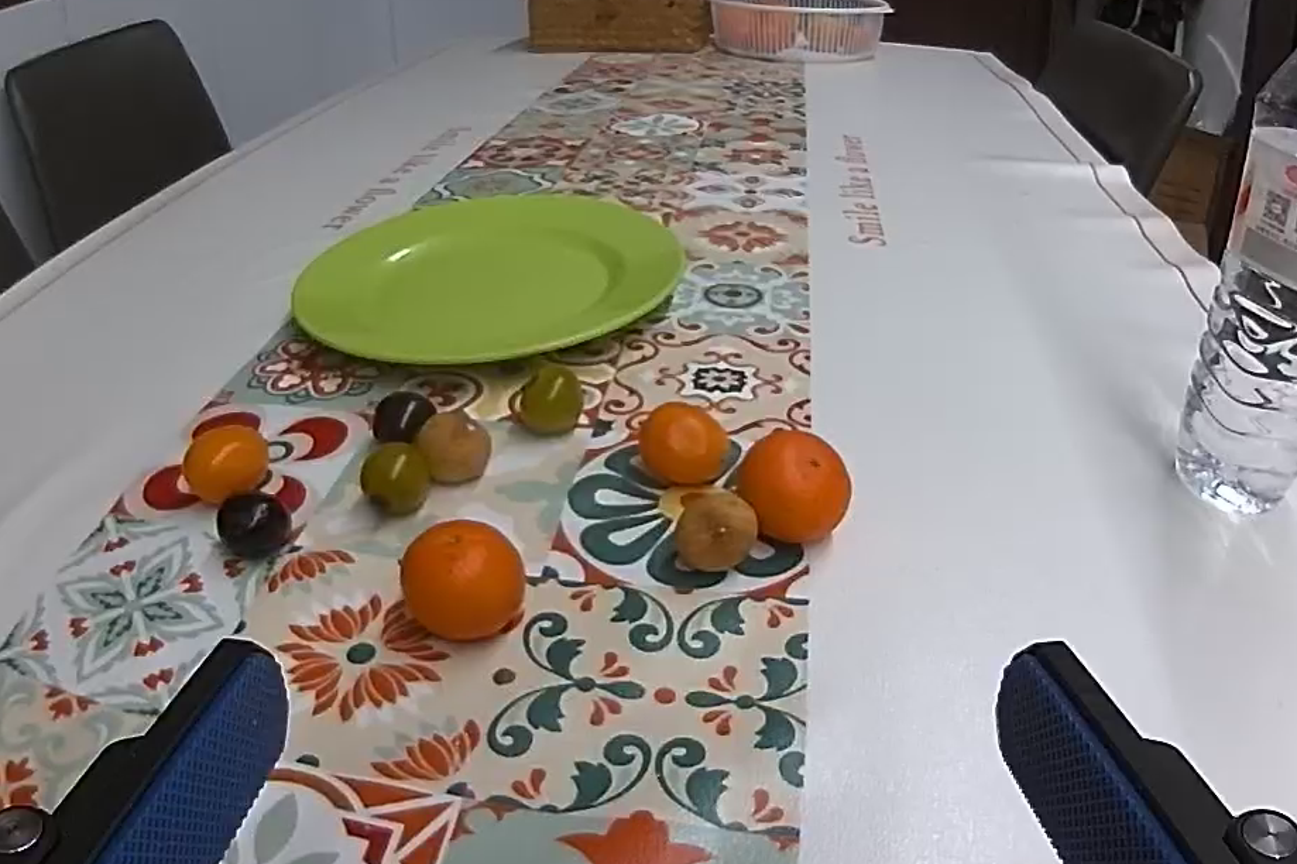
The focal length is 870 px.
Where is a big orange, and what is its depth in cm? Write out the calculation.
Pixel: (460, 571)
Edges: (401, 580), (524, 580)
Size in the image = 524 − 401 = 123 px
Real size ≈ 3.9 cm
Depth = focal length × real size ÷ size in the image = 870 × 3.9 ÷ 123 = 27.6 cm
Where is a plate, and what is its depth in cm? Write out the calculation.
Pixel: (476, 277)
Edges: (292, 299), (684, 260)
Size in the image = √((684 − 292)² + (299 − 260)²) = 394 px
Real size ≈ 21.7 cm
Depth = focal length × real size ÷ size in the image = 870 × 21.7 ÷ 394 = 47.9 cm
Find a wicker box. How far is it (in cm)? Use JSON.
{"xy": [570, 16], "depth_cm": 116.0}
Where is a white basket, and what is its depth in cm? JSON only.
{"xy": [758, 23], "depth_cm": 109.2}
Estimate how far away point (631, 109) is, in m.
0.858
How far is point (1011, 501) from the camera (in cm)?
32.0
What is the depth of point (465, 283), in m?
0.489
